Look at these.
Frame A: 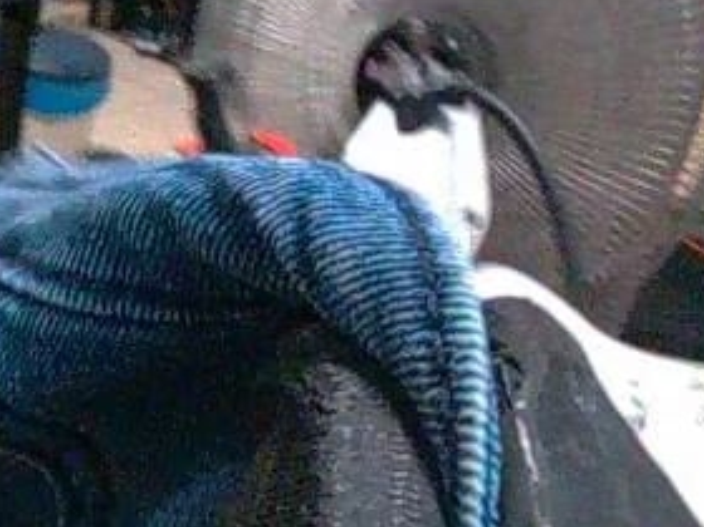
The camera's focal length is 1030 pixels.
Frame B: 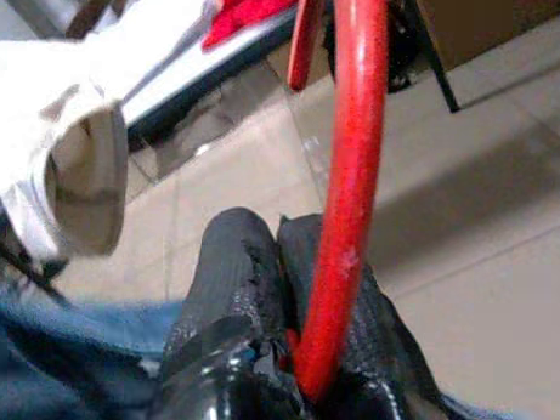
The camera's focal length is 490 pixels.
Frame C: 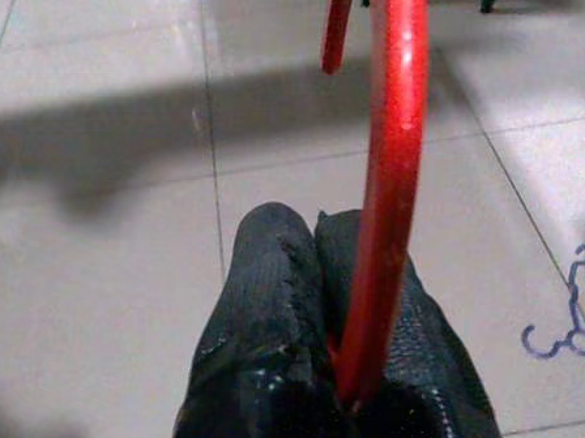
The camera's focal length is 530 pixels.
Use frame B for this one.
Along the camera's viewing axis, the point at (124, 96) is 55.7 centimeters out.
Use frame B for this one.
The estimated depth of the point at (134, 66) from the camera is 57.7 centimeters.
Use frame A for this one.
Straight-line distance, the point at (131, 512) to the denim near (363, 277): 4.2 centimeters.
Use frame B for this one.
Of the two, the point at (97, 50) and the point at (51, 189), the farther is the point at (97, 50).
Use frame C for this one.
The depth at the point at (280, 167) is 100.2 centimeters.
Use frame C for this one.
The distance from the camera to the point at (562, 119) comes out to 102.3 centimeters.
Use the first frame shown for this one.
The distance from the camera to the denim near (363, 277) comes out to 7.7 centimeters.
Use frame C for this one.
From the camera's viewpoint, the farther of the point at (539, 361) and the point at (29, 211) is the point at (29, 211).
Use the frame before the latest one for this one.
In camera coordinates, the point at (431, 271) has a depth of 103.2 centimeters.
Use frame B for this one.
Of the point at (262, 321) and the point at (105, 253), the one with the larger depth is the point at (105, 253).
